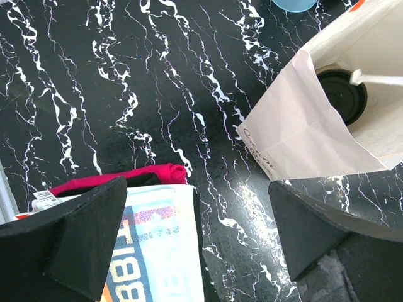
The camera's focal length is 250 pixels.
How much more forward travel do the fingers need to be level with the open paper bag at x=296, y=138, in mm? About 100 mm along the axis.
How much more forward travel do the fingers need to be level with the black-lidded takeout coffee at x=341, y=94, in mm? About 204 mm along the axis.
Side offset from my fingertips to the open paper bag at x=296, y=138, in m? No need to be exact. Around 0.10 m to the right.
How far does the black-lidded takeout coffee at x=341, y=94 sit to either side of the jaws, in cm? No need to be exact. Approximately 20 cm to the right.
